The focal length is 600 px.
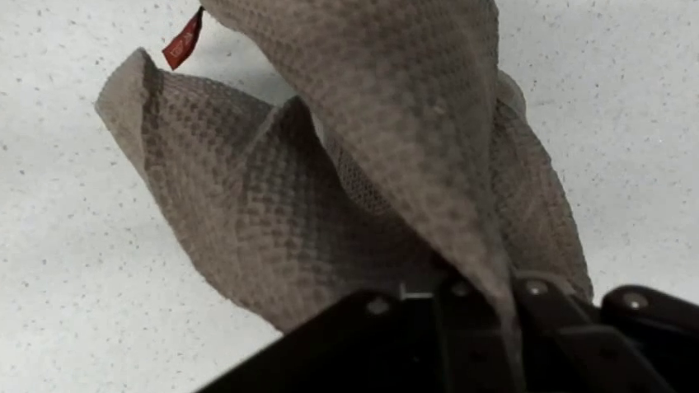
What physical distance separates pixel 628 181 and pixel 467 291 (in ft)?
1.213

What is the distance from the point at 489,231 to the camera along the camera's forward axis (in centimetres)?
13.0

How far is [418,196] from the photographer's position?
133 millimetres

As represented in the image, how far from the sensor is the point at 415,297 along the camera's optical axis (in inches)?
4.90

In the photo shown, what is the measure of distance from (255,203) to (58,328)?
31.4 cm

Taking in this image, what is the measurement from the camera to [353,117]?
0.460 ft

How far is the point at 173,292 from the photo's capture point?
410 millimetres

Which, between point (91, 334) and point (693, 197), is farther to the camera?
point (693, 197)

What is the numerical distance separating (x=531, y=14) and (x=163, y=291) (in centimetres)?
30.1

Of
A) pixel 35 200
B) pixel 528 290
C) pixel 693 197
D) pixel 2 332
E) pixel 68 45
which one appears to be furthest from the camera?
pixel 693 197

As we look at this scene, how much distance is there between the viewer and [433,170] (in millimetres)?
132

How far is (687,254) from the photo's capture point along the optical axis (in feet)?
1.600

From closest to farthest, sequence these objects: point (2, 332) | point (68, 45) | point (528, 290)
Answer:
point (528, 290) < point (68, 45) < point (2, 332)

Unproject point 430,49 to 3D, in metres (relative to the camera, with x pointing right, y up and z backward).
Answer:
(0.019, 0.035, -0.142)

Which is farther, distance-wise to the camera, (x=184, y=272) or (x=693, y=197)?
(x=693, y=197)

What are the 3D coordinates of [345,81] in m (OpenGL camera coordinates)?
(-0.001, 0.027, -0.140)

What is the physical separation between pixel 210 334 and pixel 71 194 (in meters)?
0.136

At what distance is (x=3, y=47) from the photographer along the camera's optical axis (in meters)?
0.327

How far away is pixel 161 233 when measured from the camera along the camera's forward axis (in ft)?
1.281

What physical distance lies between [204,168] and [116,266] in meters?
0.263

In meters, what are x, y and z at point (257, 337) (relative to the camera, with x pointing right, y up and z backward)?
(-0.067, -0.103, -0.439)

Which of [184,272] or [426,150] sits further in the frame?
[184,272]

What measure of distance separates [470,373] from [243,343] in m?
0.371
